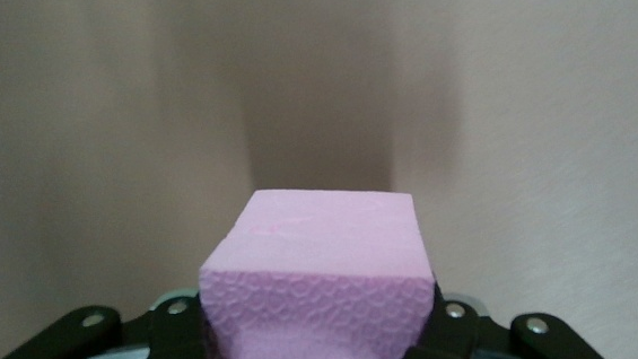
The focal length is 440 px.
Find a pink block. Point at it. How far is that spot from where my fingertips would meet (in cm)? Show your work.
Where the fingertips would meet: pixel (328, 283), depth ≈ 16.4 cm
Pink block: pixel (319, 285), depth ≈ 10.9 cm
Ahead = object depth - fingertip depth = 10.9 - 16.4 = -5.5 cm
Right of the fingertips ≈ 0.1 cm
Down from the fingertips ≈ -2.1 cm
Total distance = √(ahead² + right² + down²) = √((-5.5)² + 0.1² + (-2.1)²) = 5.9 cm
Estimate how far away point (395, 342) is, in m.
0.110
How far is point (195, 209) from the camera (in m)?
0.226
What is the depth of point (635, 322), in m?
0.186
